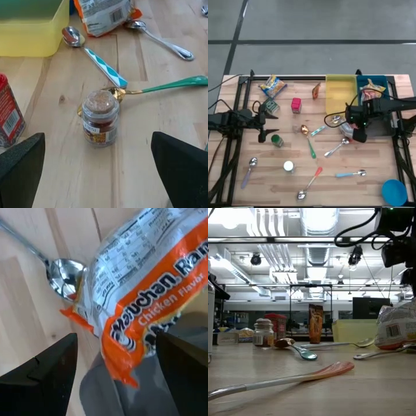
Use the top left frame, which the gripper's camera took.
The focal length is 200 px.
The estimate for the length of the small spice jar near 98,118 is 2.5 inches.
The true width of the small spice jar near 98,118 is 1.5 inches.
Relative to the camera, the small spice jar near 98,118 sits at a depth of 7.9 inches.
